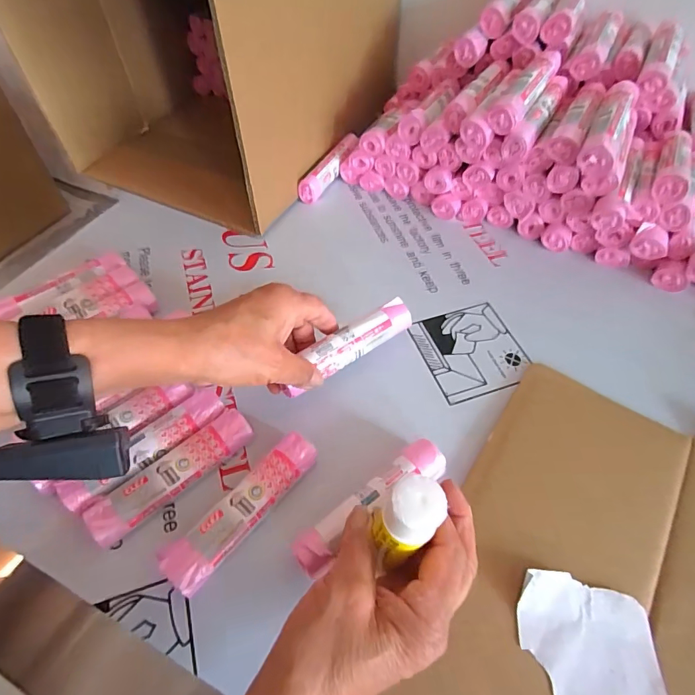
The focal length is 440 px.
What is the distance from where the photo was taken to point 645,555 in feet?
0.940

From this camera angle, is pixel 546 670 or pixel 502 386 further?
pixel 502 386

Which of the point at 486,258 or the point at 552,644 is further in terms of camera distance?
the point at 486,258

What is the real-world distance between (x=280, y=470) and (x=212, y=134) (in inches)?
20.30

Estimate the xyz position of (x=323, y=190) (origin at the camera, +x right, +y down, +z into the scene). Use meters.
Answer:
(-0.029, -0.191, 0.533)

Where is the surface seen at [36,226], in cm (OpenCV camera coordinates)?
(-75.0, -29.3, 105.6)

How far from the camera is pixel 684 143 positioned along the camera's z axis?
43.7 cm

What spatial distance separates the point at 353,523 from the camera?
255 mm

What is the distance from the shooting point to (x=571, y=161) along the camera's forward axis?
407 millimetres

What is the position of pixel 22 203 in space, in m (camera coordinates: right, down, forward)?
(-0.759, -0.336, 1.020)

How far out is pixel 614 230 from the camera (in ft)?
1.419

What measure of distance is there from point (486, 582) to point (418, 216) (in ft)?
1.273

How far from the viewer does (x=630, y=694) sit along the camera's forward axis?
0.251 m

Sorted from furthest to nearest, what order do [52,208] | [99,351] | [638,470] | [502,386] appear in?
[52,208]
[502,386]
[638,470]
[99,351]

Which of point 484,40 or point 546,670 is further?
point 484,40

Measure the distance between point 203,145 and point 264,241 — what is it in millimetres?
225

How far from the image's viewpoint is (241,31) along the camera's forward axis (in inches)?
14.27

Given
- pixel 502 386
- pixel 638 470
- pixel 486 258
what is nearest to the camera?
pixel 638 470

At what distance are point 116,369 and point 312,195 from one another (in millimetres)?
346

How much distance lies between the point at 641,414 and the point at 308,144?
1.428 feet

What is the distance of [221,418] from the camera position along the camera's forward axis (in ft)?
1.095

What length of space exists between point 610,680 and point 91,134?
2.492 ft

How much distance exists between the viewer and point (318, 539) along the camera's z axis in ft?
0.917
